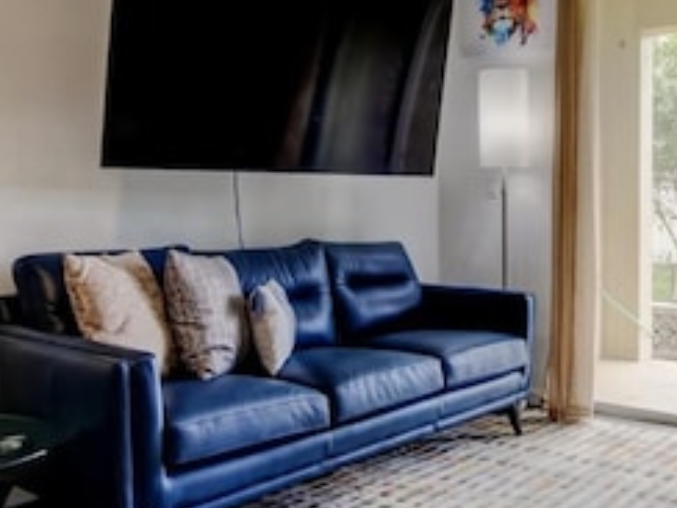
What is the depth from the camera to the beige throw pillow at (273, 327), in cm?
303.5
